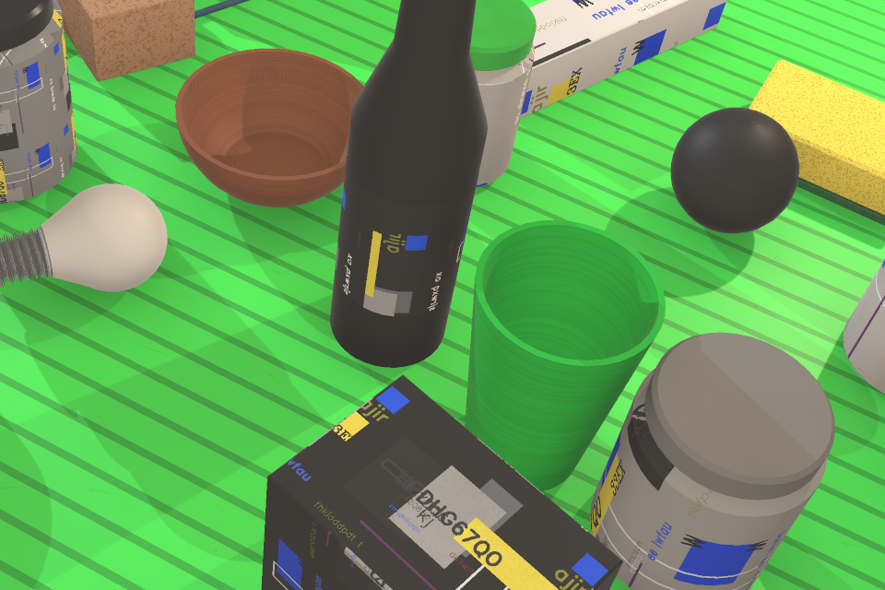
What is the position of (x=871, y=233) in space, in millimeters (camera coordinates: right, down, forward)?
(256, -37, 741)

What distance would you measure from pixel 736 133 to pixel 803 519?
21.1cm

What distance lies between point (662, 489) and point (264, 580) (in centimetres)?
16.7

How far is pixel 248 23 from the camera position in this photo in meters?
0.793

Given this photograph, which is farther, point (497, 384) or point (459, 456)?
point (497, 384)

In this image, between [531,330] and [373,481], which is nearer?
[373,481]

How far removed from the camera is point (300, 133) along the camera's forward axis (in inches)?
28.43

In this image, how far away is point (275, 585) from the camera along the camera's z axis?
431 millimetres

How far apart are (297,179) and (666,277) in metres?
0.213

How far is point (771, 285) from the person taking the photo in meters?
0.701

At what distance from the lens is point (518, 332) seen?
58.9cm

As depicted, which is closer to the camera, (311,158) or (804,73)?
(311,158)

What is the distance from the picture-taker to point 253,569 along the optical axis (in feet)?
1.782

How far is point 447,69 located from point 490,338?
0.365 ft

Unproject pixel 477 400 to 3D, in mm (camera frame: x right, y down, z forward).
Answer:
(16, 47, 555)

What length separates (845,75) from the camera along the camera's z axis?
2.768 ft

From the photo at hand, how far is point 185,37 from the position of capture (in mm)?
749
